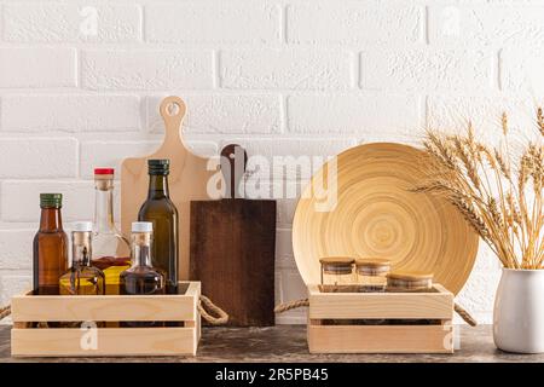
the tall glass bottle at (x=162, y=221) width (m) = 0.06
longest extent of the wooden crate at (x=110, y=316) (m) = 0.27
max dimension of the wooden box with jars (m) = 0.21
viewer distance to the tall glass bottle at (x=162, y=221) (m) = 1.74
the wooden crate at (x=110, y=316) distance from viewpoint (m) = 1.62
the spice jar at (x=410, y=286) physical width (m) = 0.07
